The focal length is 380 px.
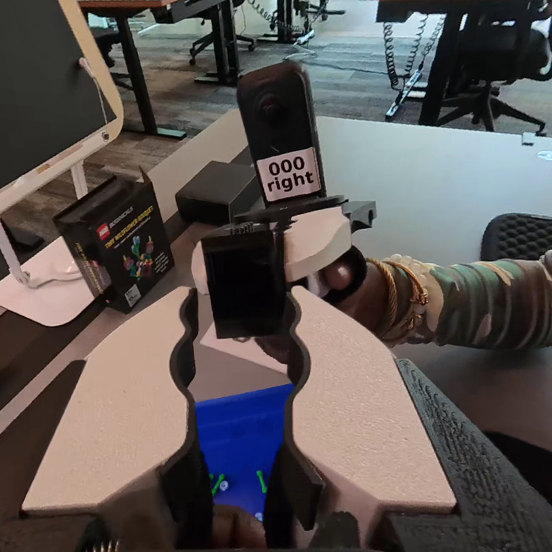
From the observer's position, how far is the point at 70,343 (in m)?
0.45

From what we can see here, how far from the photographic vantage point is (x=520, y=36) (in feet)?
6.28

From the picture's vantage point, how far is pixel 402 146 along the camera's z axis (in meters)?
0.82

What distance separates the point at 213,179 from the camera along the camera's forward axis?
0.66 m

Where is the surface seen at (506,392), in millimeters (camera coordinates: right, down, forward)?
(226, 120, 390)

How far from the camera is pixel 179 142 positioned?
8.675 ft

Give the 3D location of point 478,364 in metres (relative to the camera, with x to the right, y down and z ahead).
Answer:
(0.211, 0.098, 0.416)

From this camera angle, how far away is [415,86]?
299.0cm

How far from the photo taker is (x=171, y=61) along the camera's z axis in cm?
412.7

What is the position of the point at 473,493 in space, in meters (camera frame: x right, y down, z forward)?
(0.032, 0.037, 0.063)

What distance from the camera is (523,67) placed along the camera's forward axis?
6.784 feet

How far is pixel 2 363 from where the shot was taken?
428 mm

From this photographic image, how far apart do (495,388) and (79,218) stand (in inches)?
18.74
